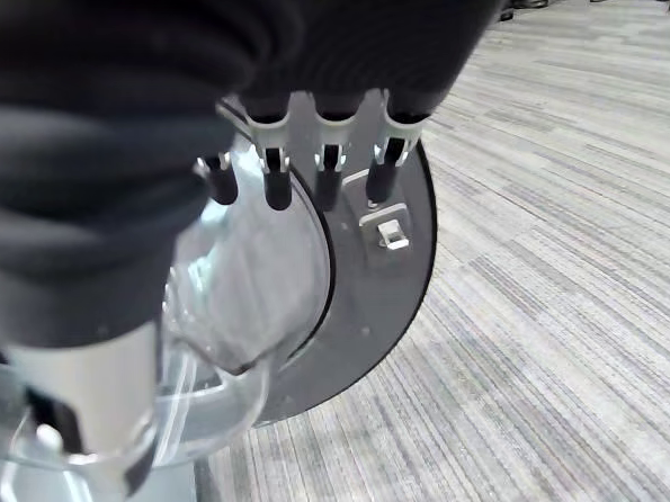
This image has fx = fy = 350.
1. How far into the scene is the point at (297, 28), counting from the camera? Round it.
Roughly 7 centimetres
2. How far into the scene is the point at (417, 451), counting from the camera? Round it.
Roughly 45 centimetres
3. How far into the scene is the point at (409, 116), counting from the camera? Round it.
Roughly 12 centimetres
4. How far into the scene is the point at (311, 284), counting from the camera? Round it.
Roughly 27 centimetres
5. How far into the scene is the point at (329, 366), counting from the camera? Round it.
Roughly 32 centimetres
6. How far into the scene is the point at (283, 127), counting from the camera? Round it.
Roughly 15 centimetres
